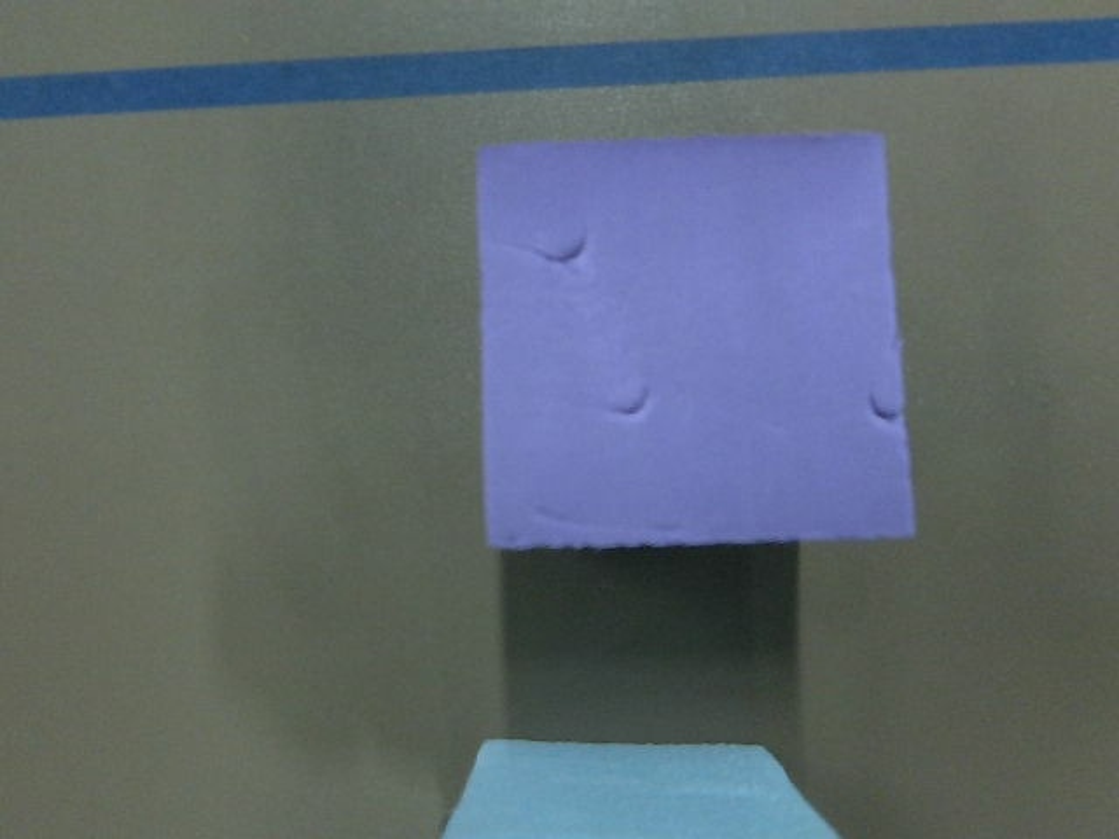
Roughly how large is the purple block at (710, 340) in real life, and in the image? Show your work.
Physical size ≈ 6.0 cm
Edge pixels: (484, 348), (898, 334)
Size in the image = sqrt((898 - 484)^2 + (348 - 334)^2) = 414 px
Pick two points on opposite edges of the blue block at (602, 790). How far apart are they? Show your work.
Physical size ≈ 5.6 cm
Edge pixels: (465, 790), (796, 790)
Size in the image = 796 - 465 = 331 px
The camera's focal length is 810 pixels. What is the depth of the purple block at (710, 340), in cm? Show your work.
Distance = focal length * physical size / size in the image = 810 * 6.0 / 414 = 11.7 cm
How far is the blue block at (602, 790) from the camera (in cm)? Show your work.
Distance = focal length * physical size / size in the image = 810 * 5.6 / 331 = 13.7 cm
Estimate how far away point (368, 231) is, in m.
0.181
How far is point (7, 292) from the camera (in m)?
0.182
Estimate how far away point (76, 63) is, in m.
0.186
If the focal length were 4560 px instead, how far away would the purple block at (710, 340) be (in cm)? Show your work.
Distance = focal length * physical size / size in the image = 4560 * 6.0 / 414 = 66.1 cm
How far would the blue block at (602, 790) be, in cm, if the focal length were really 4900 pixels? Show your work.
Distance = focal length * physical size / size in the image = 4900 * 5.6 / 331 = 82.9 cm
